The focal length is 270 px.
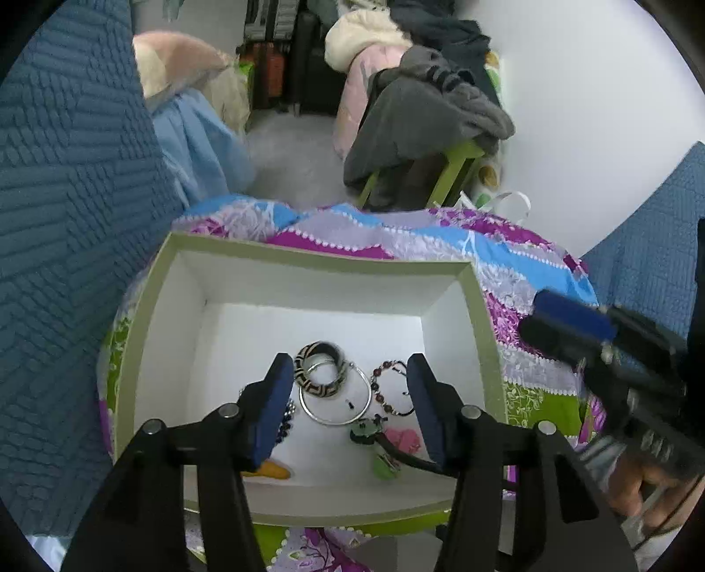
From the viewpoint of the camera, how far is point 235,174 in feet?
1.432

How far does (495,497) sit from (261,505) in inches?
5.90

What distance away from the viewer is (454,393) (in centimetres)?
8.5

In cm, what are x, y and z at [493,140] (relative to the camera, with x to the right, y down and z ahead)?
(36.4, -37.8, 53.5)

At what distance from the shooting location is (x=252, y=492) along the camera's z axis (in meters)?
0.152

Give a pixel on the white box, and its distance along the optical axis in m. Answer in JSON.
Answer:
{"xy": [308, 264], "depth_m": 0.192}

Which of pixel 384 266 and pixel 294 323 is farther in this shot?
pixel 294 323

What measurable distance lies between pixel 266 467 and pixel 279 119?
58.94 inches

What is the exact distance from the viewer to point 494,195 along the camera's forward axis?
2.458 ft

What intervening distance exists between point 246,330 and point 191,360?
64 millimetres

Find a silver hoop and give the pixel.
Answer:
[334, 398]

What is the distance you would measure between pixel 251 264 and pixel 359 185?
2.630ft

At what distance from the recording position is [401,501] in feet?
0.449

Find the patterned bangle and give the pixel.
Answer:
(320, 369)

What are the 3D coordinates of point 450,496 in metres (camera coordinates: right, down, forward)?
(0.067, 0.137, 0.131)

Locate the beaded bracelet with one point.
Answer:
[389, 390]

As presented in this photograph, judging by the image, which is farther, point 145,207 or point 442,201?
point 442,201

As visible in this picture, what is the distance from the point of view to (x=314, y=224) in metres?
0.316

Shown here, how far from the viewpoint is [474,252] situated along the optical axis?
35.6 cm

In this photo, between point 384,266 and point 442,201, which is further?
point 442,201

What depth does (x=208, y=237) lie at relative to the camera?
17.3 cm
